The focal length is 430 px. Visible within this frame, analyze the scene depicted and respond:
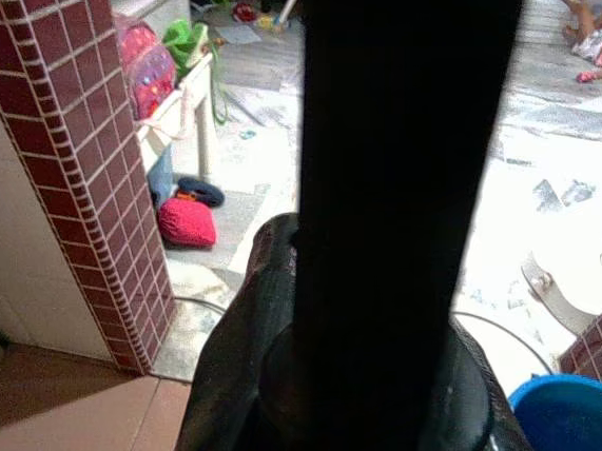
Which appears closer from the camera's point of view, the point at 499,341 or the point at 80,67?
the point at 80,67

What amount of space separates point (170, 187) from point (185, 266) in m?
0.262

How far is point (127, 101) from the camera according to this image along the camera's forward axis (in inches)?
24.61

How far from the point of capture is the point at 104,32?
0.550m

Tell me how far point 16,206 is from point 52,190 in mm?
85

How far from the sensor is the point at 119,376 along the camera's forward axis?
830 millimetres

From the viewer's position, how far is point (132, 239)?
2.286ft

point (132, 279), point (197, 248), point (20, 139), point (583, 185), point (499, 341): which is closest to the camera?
point (20, 139)

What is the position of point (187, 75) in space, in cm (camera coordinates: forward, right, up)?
(96.6, -26.1, 34.1)

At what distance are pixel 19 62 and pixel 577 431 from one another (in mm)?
906

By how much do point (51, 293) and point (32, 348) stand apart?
0.756 feet

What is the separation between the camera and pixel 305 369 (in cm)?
6.3

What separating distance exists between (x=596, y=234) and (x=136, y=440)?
1.179 meters

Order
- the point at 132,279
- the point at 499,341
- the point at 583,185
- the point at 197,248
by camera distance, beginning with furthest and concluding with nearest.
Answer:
the point at 583,185 → the point at 197,248 → the point at 499,341 → the point at 132,279

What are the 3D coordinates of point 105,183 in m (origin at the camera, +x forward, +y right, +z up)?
(0.600, -0.277, 0.059)

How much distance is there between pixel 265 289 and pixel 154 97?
833mm

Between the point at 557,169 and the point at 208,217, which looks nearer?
the point at 208,217

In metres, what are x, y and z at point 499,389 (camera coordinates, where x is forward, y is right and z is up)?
(0.072, 0.033, -0.028)

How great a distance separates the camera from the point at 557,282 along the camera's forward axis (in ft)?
3.189

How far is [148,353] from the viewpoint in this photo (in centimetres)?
81.8

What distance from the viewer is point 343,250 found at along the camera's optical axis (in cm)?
5.6

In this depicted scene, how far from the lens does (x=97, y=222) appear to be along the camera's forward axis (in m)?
0.593

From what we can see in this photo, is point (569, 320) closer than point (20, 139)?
No
